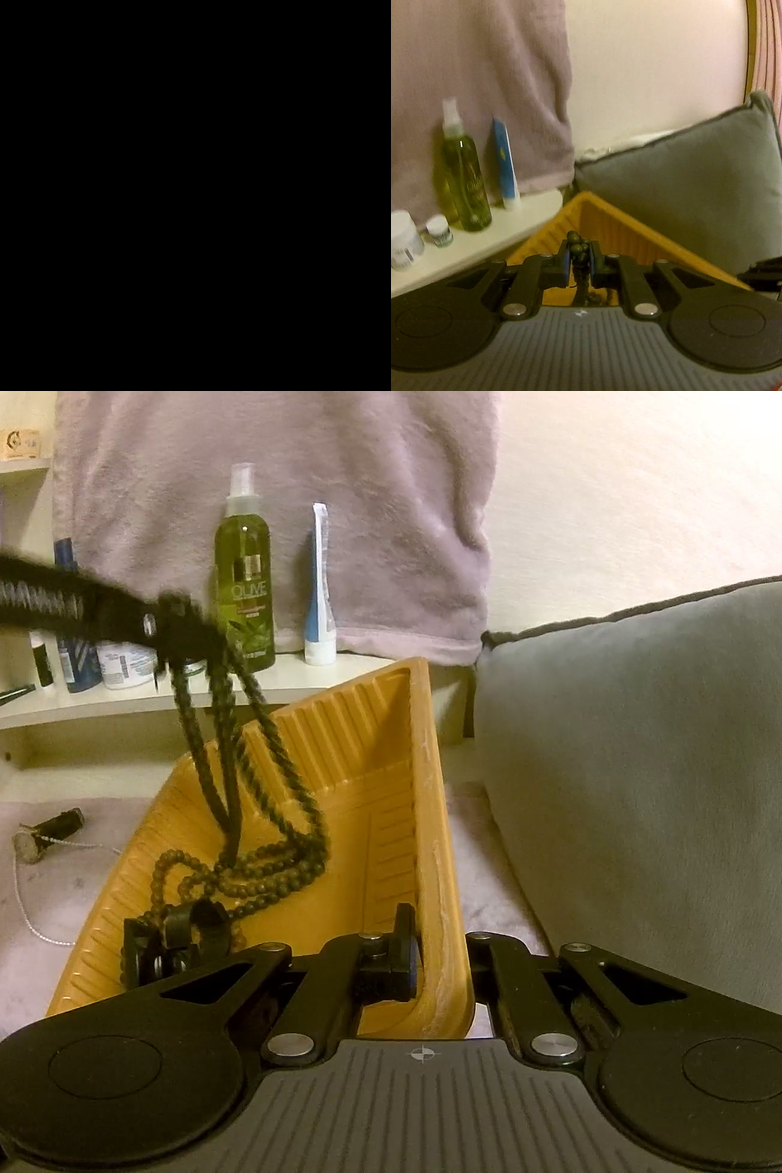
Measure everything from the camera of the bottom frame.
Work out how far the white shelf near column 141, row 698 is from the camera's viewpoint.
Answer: 13.2 in from the camera.
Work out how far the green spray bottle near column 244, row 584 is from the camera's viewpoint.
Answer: 12.7 in from the camera.
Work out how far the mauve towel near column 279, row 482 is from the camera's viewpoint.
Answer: 12.1 in from the camera.
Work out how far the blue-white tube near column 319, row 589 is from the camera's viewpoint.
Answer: 13.2 in from the camera.
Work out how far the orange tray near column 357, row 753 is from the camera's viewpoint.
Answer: 12.9 in from the camera.
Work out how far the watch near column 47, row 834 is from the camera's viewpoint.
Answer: 12.2 in from the camera.
